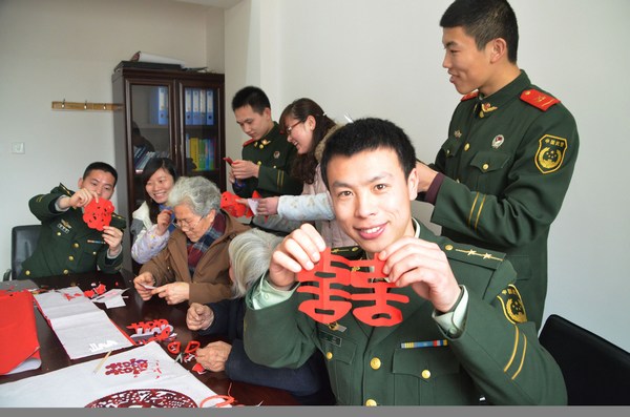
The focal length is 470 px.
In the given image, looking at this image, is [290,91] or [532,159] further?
[290,91]

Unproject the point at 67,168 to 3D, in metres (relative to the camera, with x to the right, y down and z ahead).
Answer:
(-2.60, -0.42, 4.89)

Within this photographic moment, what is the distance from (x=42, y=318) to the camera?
6.25ft

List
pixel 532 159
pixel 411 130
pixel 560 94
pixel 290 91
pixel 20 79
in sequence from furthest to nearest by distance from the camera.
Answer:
pixel 20 79 > pixel 290 91 > pixel 411 130 > pixel 560 94 > pixel 532 159

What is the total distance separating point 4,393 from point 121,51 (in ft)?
14.7

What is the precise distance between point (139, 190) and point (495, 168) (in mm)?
4014

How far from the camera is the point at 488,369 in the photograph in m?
0.94

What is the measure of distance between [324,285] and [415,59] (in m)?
1.98

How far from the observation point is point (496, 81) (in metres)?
1.65

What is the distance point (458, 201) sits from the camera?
1494 millimetres

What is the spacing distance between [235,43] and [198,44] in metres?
1.39

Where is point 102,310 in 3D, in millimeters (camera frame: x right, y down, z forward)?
(-919, 440, 2010)

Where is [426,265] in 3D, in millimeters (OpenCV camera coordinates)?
(216, 110, 899)

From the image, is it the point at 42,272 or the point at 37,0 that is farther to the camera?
the point at 37,0

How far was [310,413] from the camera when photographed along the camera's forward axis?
68 centimetres

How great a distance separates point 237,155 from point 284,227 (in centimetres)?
182

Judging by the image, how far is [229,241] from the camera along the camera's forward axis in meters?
2.25

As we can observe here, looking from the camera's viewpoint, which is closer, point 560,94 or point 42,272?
point 560,94

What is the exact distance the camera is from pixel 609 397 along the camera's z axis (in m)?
1.12

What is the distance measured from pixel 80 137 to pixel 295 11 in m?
2.79

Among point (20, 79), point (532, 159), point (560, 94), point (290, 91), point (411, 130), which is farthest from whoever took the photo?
point (20, 79)

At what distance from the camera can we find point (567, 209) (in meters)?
1.98

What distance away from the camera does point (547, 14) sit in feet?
6.59
